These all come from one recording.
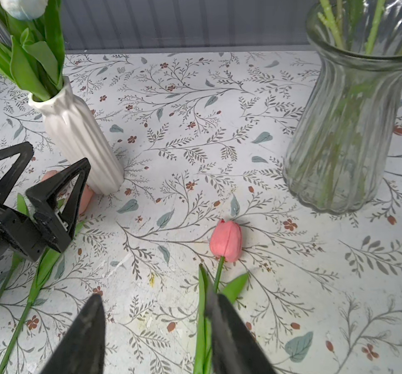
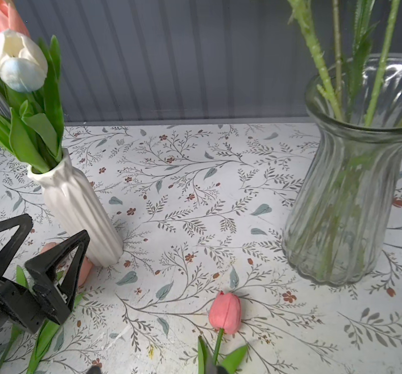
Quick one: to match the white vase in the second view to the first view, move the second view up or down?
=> up
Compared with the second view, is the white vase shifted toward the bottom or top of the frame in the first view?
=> top
